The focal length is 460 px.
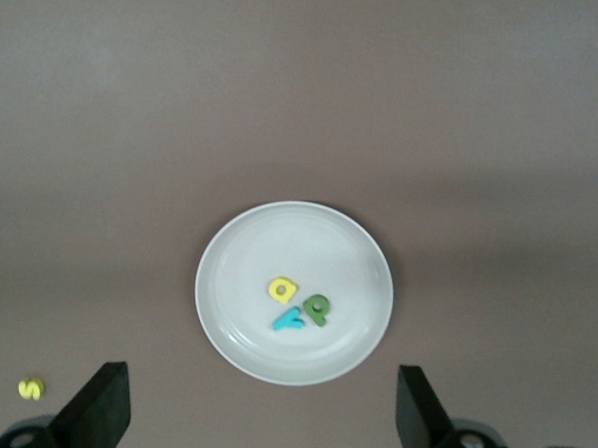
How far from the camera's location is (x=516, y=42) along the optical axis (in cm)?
41.4

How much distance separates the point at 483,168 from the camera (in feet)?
1.458

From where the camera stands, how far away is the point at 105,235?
1.555ft

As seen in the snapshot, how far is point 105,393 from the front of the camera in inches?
5.19

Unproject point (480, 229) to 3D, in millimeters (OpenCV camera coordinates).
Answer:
(183, 6, 460)

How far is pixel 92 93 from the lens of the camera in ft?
1.436

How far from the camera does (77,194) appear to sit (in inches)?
18.26

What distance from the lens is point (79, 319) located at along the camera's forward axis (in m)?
0.499

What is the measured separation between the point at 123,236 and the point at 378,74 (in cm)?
30.5

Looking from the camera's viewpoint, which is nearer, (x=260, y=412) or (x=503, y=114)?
(x=503, y=114)

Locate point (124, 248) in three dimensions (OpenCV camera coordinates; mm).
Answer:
(-183, 26, 477)

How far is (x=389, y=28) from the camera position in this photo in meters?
0.415

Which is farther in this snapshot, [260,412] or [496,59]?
[260,412]

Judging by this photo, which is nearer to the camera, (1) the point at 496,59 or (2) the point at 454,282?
(1) the point at 496,59

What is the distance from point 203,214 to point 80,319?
0.185 meters

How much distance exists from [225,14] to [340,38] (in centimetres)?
10.9

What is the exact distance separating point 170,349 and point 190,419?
90 millimetres
